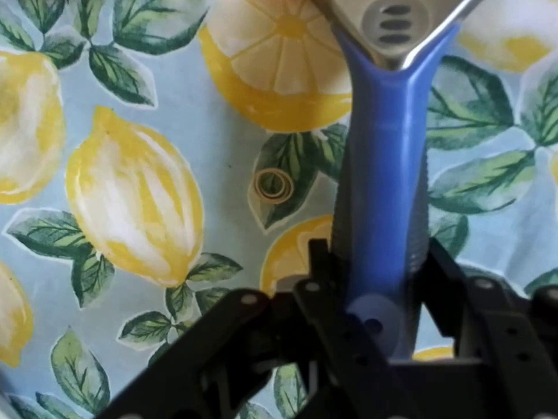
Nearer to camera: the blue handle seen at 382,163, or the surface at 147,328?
The blue handle seen at 382,163.
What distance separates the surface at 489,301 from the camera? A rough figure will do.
11 cm.
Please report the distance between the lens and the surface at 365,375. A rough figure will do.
8 cm.
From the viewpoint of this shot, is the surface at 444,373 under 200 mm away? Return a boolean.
True
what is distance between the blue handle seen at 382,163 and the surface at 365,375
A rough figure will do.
7 cm.
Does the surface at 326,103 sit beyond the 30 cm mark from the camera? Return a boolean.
False
